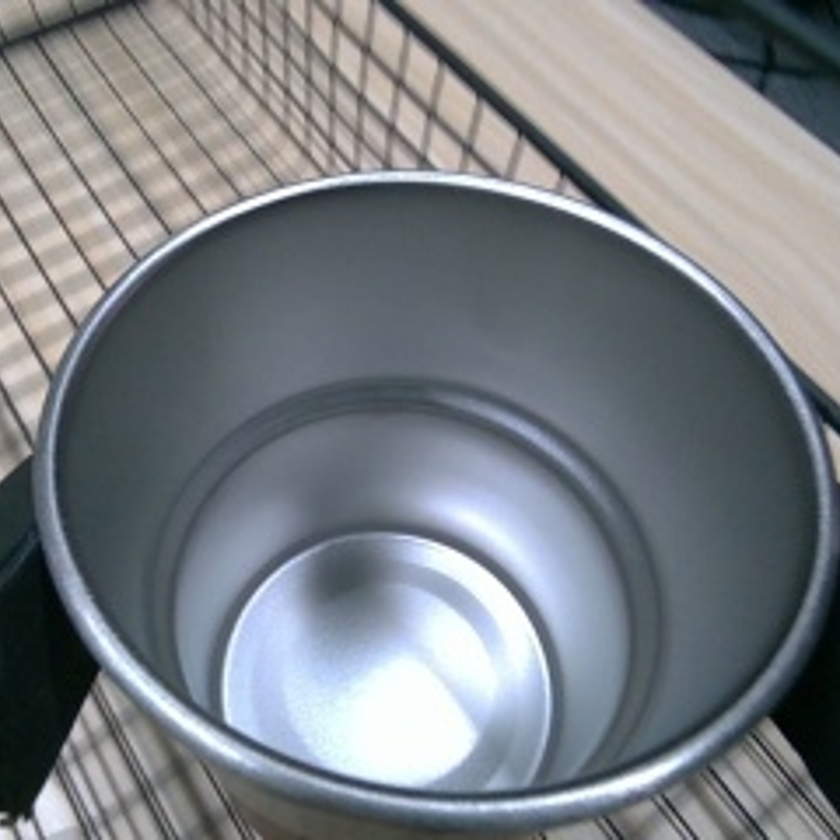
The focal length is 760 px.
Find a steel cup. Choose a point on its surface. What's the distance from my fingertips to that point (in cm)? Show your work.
Where the fingertips would meet: pixel (391, 464), depth ≈ 11.2 cm
Steel cup: pixel (432, 509), depth ≈ 13.1 cm
Ahead = object depth - fingertip depth = 13.1 - 11.2 = 1.9 cm
Right of the fingertips ≈ 0.8 cm
Down from the fingertips ≈ 0.9 cm
Distance = sqrt(ahead^2 + right^2 + down^2) = sqrt(1.9^2 + 0.8^2 + 0.9^2) = 2.2 cm
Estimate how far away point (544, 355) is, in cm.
10.5
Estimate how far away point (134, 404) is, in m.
0.090
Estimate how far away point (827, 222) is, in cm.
23.8
